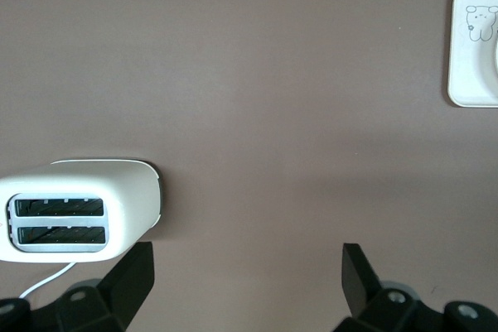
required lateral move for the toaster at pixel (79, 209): left
